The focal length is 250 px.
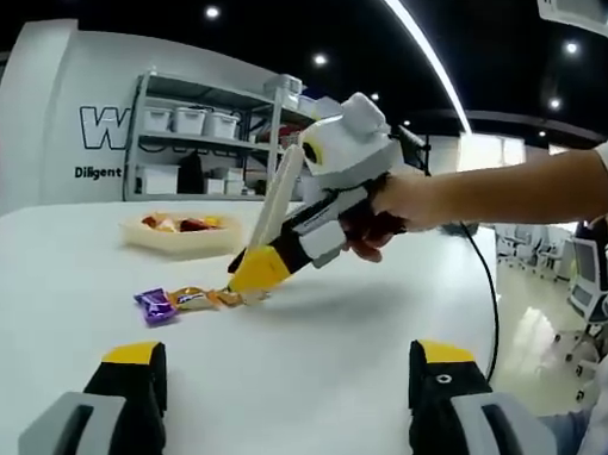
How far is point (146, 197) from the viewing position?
1.80 metres

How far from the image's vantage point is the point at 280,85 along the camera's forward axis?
2.57 m

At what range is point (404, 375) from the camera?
0.13 m

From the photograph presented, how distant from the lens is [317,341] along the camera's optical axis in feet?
0.57

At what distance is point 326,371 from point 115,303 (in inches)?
7.34

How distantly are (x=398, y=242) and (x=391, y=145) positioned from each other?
1.482ft

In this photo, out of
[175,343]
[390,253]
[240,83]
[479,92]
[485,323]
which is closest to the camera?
[175,343]

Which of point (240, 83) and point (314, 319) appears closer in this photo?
point (314, 319)

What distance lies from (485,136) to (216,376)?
5689 mm

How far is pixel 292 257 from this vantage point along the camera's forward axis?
0.649 feet

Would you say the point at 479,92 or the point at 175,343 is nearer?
the point at 175,343

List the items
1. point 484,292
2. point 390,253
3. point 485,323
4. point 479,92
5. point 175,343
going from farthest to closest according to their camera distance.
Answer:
point 479,92
point 390,253
point 484,292
point 485,323
point 175,343

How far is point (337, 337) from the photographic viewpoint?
18.0 centimetres

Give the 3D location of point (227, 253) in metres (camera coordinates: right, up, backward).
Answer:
(-0.115, -0.038, -0.363)

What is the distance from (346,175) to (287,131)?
326.6 centimetres

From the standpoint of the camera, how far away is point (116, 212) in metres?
0.62

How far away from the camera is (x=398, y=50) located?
2.60 metres

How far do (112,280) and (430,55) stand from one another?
322.3 cm

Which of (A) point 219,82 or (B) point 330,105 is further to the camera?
(B) point 330,105

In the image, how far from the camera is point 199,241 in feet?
1.06

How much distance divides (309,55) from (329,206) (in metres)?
3.67

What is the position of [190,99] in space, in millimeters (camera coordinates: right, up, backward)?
(-1146, 1333, -2160)

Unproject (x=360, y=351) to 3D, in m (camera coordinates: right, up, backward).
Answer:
(0.042, -0.089, -0.163)
